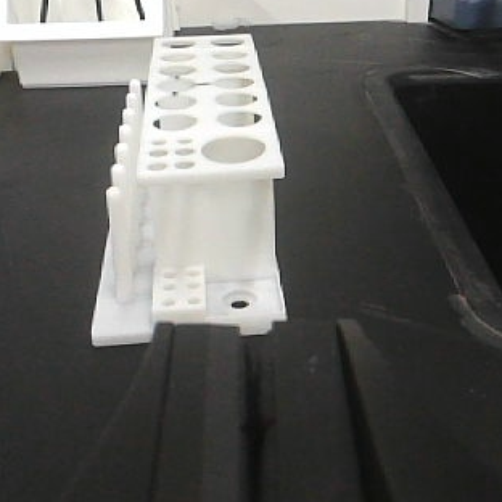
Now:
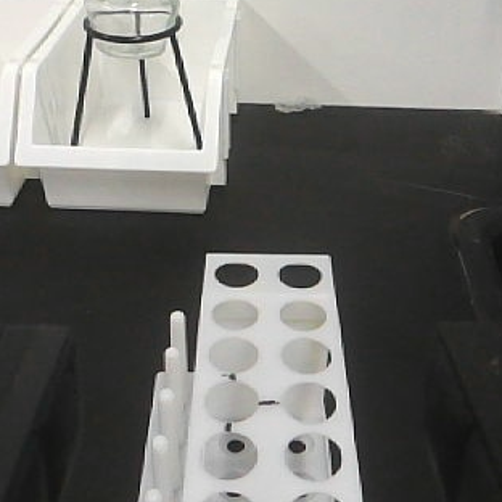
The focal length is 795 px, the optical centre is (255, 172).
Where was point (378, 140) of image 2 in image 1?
[301, 40]
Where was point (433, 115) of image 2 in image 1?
[347, 25]
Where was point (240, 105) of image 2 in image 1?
[183, 27]
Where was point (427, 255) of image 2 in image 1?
[339, 94]
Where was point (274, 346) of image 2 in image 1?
[207, 67]
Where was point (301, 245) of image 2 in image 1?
hidden
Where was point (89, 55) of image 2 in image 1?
out of view
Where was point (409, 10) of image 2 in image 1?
out of view
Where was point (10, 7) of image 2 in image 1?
out of view
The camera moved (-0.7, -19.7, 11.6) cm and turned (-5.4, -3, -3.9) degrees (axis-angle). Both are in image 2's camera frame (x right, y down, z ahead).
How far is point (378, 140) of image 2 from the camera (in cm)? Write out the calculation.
In image 1: (301, 40)
Lens distortion: small
With the camera's turn undone = (301, 40) rotated by (5.4, 3, 3.9) degrees = (356, -34)
Disparity in y = -34 - 140 = -174 px
Pixels from centre = -34 - 172 = -206 px
Depth = (focal length * move down - pixels from centre * move ahead) / disparity = (795 * (-19.7) - (-206) * 11.6) / (-174) = (-15661.5 - (-2389.6)) / (-174) = -13271.9 / (-174) = 76.3 cm
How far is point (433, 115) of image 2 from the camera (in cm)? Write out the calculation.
In image 1: (347, 25)
Lens distortion: small
With the camera's turn undone = (347, 25) rotated by (5.4, 3, 3.9) degrees = (405, -47)
Disparity in y = -47 - 115 = -162 px
Pixels from centre = -47 - 172 = -219 px
Depth = (focal length * move down - pixels from centre * move ahead) / disparity = (795 * (-19.7) - (-219) * 11.6) / (-162) = (-15661.5 - (-2540.4)) / (-162) = -13121.1 / (-162) = 81.0 cm
